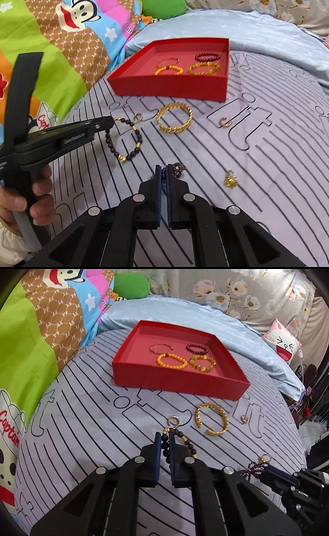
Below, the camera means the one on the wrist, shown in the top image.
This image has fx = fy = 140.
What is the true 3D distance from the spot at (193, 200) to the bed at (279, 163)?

I get 0.148 m.

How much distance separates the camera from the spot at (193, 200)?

Its depth is about 0.073 m.

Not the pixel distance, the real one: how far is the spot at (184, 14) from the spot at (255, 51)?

Just about 0.802 m.

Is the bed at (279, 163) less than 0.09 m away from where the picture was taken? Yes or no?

no

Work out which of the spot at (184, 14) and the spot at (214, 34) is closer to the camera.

It's the spot at (214, 34).

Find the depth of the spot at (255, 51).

Close to 0.318 m.

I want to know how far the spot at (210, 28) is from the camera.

Roughly 0.435 m from the viewpoint.

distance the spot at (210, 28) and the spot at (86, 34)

Estimated: 0.466 m.

